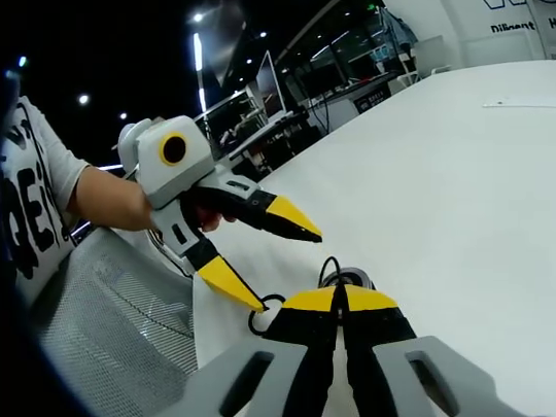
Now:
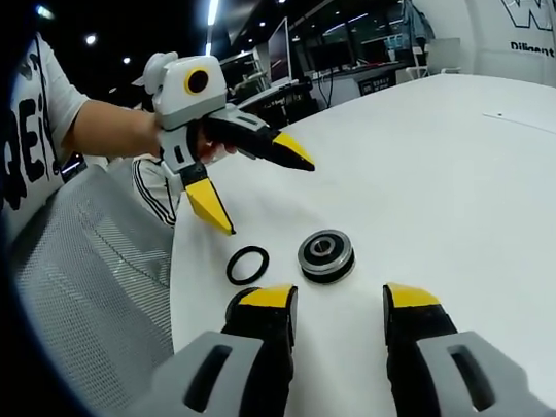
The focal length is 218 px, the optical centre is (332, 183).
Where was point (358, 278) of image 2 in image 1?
hidden
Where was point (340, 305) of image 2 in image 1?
hidden
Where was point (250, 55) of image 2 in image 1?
[244, 93]
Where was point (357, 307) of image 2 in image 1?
hidden
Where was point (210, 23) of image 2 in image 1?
[198, 69]
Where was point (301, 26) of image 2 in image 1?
[286, 56]
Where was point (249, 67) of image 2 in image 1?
[245, 106]
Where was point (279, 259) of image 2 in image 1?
hidden
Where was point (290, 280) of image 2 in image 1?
hidden
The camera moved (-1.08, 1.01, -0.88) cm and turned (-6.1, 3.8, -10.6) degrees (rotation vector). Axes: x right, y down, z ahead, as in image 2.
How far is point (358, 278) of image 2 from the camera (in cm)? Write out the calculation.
Same point in image 1: hidden, so can't triangulate
Depth ~ 14.5 cm
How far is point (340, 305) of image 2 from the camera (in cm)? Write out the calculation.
Same point in image 1: hidden, so can't triangulate
Depth ~ 13.0 cm
